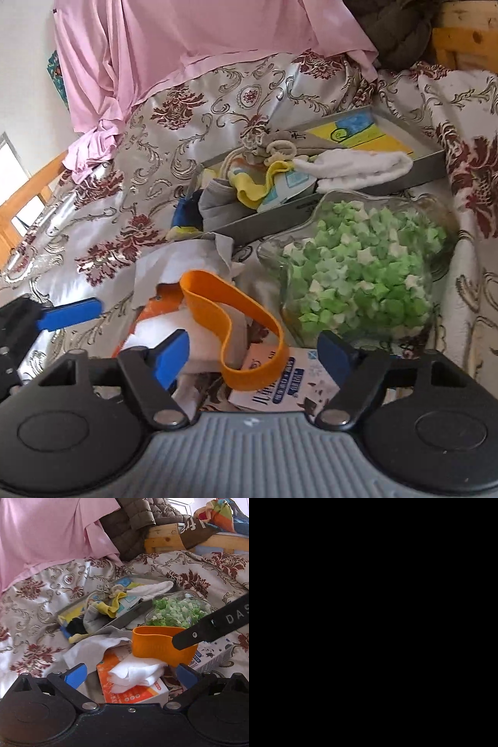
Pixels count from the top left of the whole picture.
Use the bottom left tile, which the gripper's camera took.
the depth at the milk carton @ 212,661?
approx. 18 cm
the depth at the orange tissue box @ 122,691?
approx. 15 cm
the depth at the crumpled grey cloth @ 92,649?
approx. 23 cm
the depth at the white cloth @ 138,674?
approx. 15 cm
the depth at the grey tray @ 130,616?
approx. 35 cm
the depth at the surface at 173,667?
approx. 19 cm
